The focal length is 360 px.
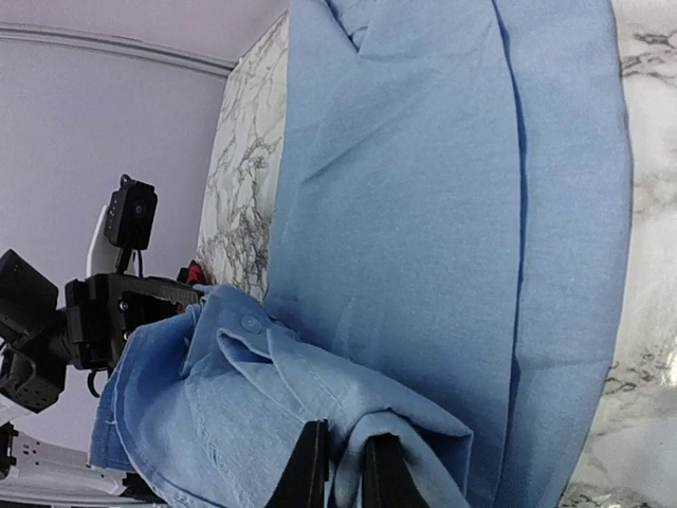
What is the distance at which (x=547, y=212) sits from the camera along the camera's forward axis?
0.116 meters

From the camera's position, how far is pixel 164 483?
4.55 inches

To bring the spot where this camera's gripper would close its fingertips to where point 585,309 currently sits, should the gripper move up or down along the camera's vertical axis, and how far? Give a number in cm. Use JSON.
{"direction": "up", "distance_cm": 3.3}

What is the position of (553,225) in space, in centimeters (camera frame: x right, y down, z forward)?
(8.0, -0.9, 11.3)

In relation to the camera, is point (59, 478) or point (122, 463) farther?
point (59, 478)

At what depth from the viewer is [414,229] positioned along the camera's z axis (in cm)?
16.9

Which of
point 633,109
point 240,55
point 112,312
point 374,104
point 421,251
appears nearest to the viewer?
point 633,109

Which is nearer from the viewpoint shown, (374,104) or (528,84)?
(528,84)

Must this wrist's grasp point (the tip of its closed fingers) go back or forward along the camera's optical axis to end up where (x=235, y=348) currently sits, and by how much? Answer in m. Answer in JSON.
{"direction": "forward", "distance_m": 0.054}

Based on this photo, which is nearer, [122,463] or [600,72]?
[600,72]

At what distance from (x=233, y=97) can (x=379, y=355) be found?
530 mm

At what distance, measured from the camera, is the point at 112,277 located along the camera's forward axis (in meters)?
0.227

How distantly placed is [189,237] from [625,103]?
0.700 m

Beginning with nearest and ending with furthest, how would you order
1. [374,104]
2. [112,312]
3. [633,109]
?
[633,109] → [374,104] → [112,312]

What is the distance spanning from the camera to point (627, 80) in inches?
3.40

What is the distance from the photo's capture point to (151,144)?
63.3 centimetres

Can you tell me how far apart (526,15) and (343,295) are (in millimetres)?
174

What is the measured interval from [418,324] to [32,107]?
30.32 inches

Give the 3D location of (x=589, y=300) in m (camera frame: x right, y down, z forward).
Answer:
(0.085, 0.016, 0.098)

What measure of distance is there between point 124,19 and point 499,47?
2.096 ft

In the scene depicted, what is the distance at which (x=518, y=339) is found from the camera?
0.121 metres

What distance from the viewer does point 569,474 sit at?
9.0 cm

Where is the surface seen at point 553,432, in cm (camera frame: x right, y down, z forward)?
(7.8, 6.3, 10.0)

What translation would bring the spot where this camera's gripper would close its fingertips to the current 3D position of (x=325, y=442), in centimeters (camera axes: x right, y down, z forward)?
(-0.2, -0.4, -1.1)

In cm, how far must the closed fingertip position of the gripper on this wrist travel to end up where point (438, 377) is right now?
6.6

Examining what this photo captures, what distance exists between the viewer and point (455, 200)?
0.153m

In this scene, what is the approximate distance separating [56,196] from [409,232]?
0.679 meters
